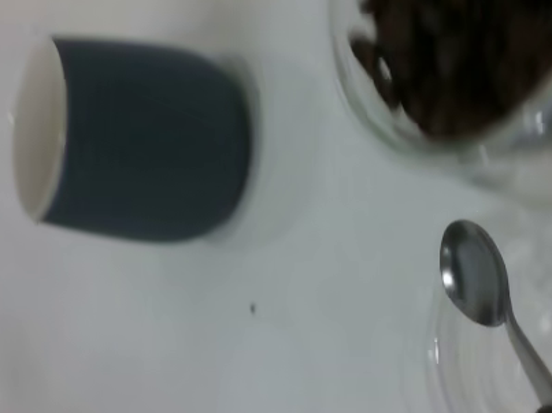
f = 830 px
Could you estimate how far point (93, 384) is from the camera?
(A) 85.9 centimeters (B) 53.7 centimeters
B
When you look at this picture and think about how far things are from the camera, which would you say is nearer, point (188, 337) or point (263, 405)?
(A) point (188, 337) (B) point (263, 405)
B
Compare the depth of point (358, 99) and point (51, 320); which is closer to the camera?
(A) point (51, 320) (B) point (358, 99)
B
Does point (200, 263) or point (58, 319) sit farther from the camera?
(A) point (58, 319) (B) point (200, 263)
A
